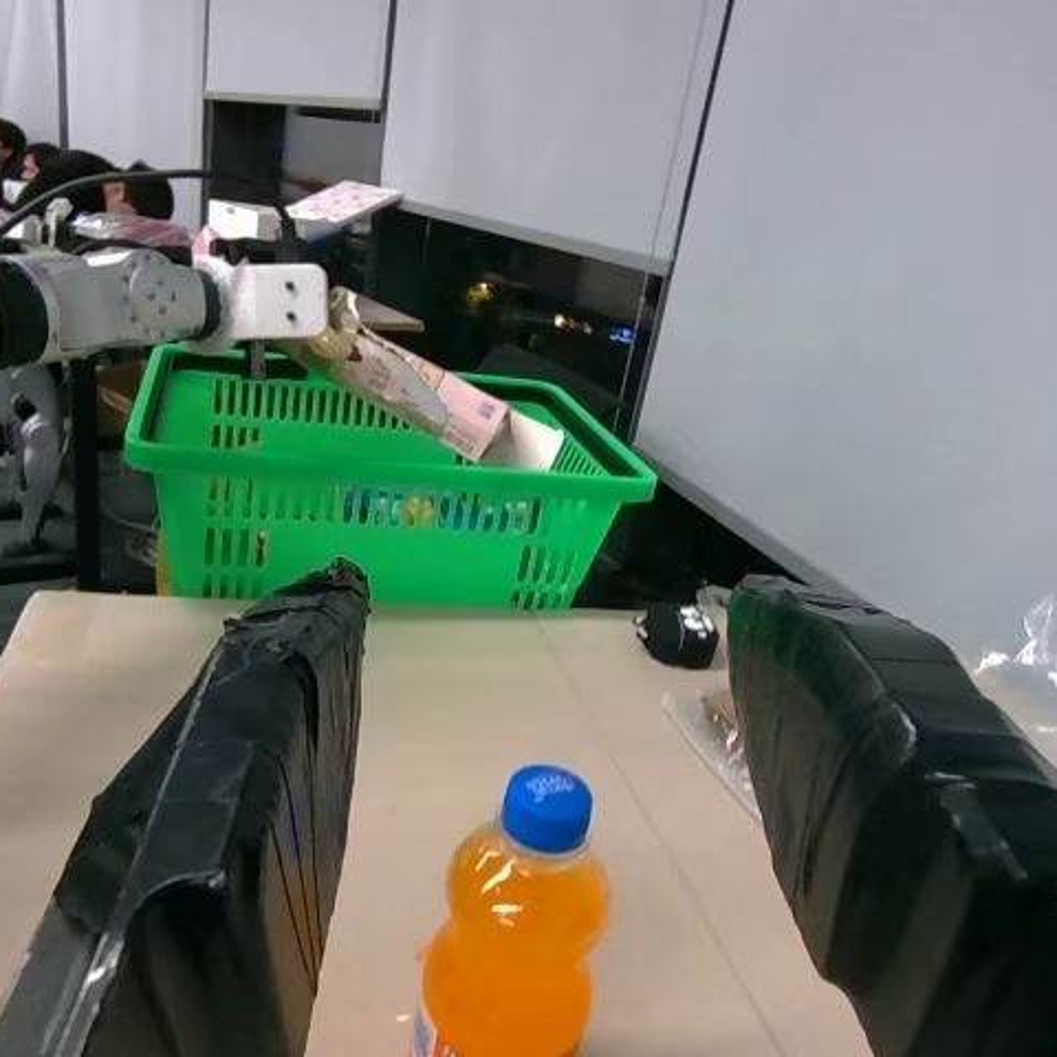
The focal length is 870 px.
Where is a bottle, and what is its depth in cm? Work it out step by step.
Position in the image: (507, 992)
Opposite edges: (449, 905), (601, 932)
Apparent span = √((601 − 449)² + (932 − 905)²) = 154 px
True span ≈ 5.1 cm
Distance = focal length × true span ÷ apparent span = 870 × 5.1 ÷ 154 = 28.8 cm
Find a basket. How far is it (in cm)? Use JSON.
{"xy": [282, 505], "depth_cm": 65.4}
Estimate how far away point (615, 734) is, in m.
0.570
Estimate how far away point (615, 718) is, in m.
0.588
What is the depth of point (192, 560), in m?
0.666
